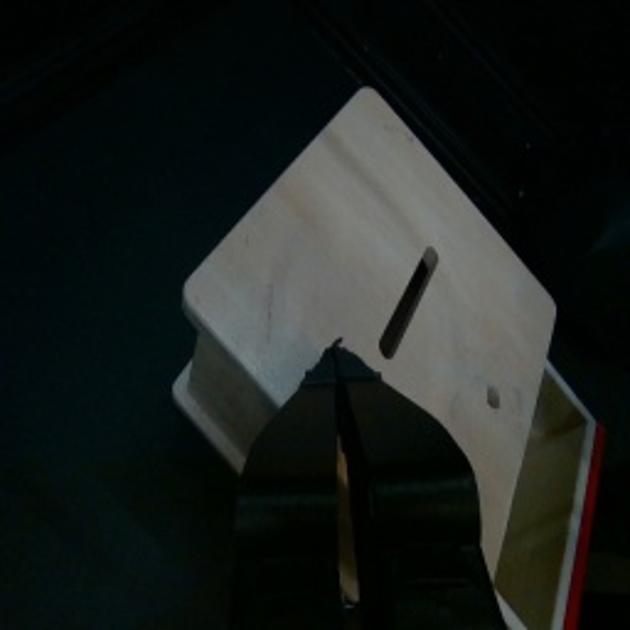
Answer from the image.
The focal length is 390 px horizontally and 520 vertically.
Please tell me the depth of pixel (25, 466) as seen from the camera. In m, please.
0.240 m
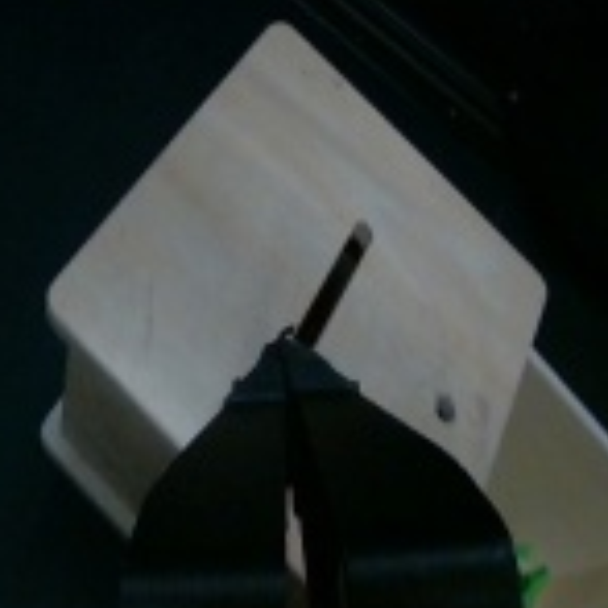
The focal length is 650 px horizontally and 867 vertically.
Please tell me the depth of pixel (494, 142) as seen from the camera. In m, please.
0.596 m
